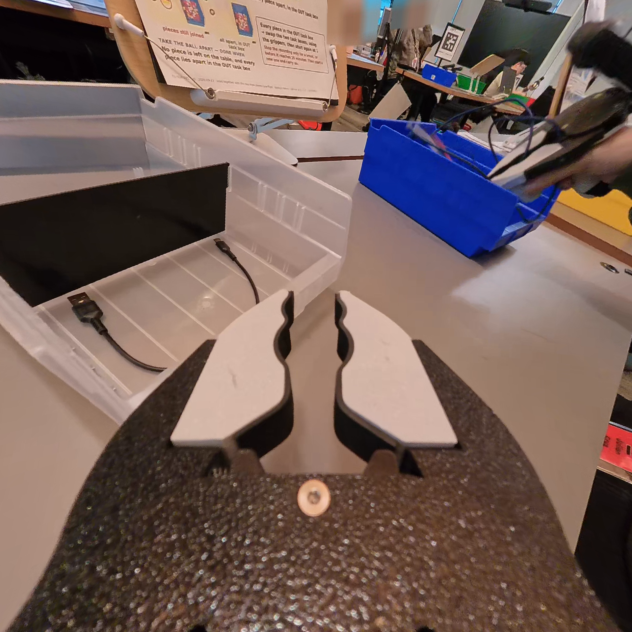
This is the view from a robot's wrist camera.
the blue bin at (444,191) range from camera (cm) = 39.8
additional distance the black panel at (113,219) beyond point (355,373) (cm) = 12.6
closer: the printed sheet at (239,44) or point (326,460) = point (326,460)
point (198,430) vs the grey table at (444,325) farther = grey table at (444,325)
depth reading for point (118,312) (cm) = 21.5
